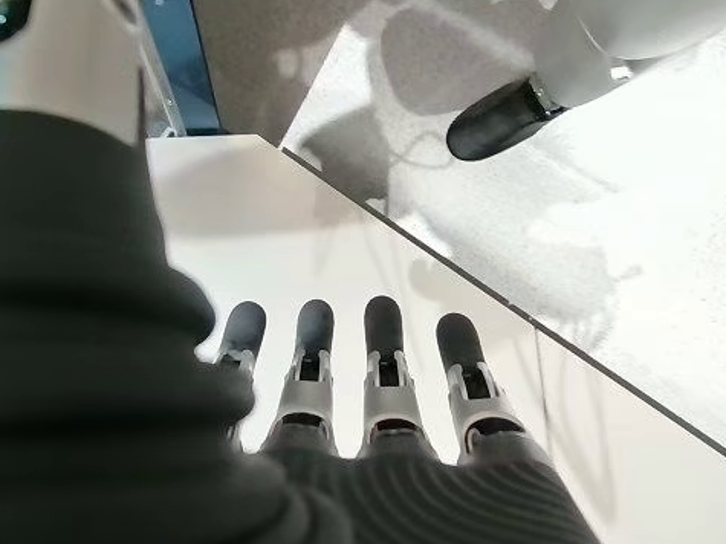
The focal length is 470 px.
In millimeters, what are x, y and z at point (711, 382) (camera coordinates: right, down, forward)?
(410, 127, 627)

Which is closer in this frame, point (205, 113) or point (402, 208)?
point (205, 113)

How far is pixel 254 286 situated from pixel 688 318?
544 millimetres

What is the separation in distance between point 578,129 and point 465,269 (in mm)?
220

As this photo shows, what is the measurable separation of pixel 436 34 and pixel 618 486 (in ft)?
1.63

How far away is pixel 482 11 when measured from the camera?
0.56 meters

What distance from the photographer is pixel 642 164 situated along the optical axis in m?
0.57

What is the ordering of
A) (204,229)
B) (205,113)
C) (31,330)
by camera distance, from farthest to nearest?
(205,113) → (204,229) → (31,330)

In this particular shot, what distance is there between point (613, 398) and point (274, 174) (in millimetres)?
391

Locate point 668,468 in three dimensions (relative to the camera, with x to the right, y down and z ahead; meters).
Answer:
(0.243, 0.154, 0.429)

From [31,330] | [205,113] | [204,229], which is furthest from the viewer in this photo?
[205,113]

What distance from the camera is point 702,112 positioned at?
543 mm

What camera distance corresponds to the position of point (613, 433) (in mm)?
425

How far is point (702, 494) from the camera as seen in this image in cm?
42.2

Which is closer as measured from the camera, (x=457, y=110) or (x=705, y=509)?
(x=705, y=509)

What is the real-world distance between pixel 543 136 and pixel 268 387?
0.49m

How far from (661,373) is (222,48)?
0.72 metres

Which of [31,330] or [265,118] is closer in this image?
[31,330]

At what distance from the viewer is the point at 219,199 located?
1.246ft

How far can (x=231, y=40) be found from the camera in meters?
0.65

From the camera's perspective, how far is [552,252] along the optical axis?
24.56 inches

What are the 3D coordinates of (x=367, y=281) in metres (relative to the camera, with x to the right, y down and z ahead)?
(0.004, 0.008, 0.401)

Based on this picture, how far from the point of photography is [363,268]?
16.43 inches
